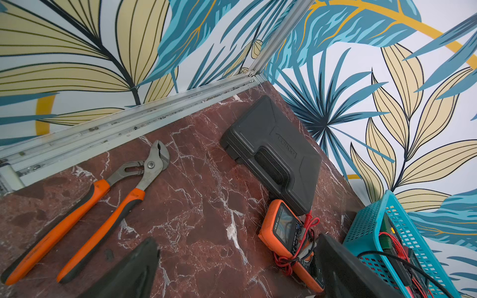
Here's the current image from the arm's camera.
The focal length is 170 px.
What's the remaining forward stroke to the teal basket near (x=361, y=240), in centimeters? 19.6 centimeters
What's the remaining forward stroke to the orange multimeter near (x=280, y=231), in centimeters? 14.5 centimeters
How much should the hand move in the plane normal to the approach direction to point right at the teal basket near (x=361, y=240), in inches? right 11.5 inches, down 10.6 inches
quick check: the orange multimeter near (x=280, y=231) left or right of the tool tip right
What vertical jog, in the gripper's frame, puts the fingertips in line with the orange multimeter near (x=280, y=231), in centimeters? down 17.5 centimeters
